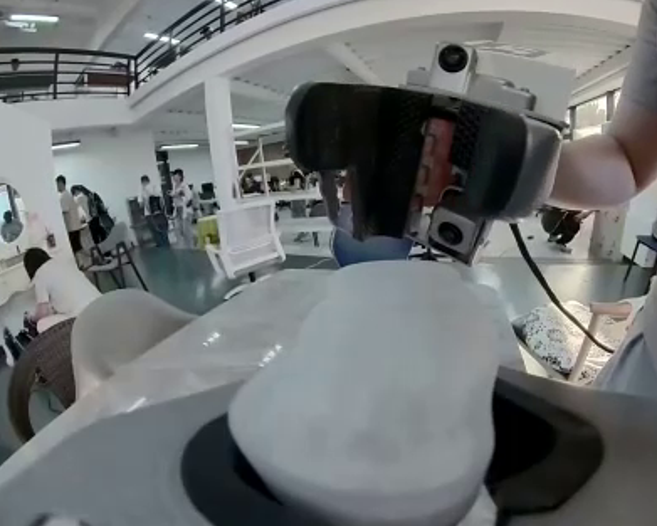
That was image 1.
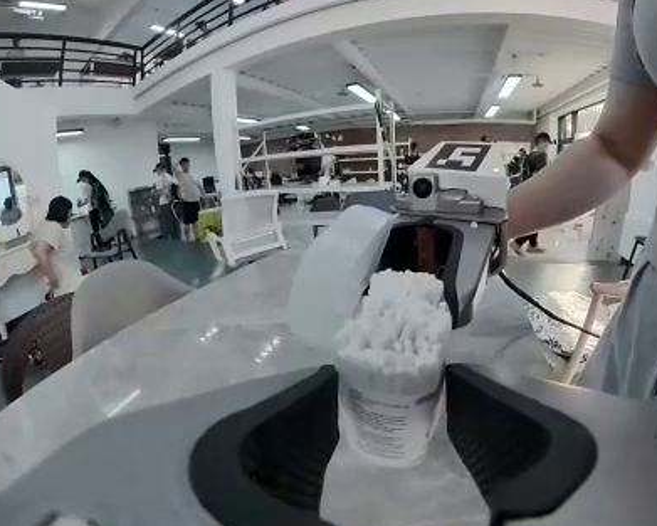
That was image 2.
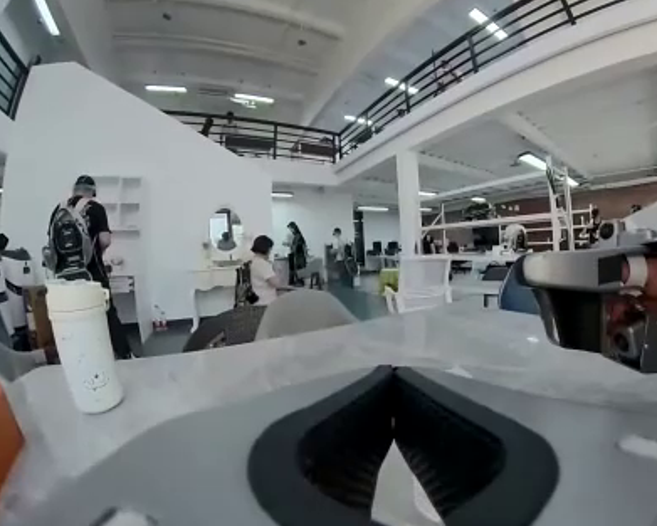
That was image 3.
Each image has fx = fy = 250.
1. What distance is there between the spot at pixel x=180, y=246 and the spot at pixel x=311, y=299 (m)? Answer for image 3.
2.92 m
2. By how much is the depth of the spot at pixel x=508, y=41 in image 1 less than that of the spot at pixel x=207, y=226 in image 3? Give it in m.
1.55 m
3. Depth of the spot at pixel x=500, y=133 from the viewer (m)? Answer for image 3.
3.04 m
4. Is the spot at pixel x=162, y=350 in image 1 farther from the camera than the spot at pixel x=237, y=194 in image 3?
nope
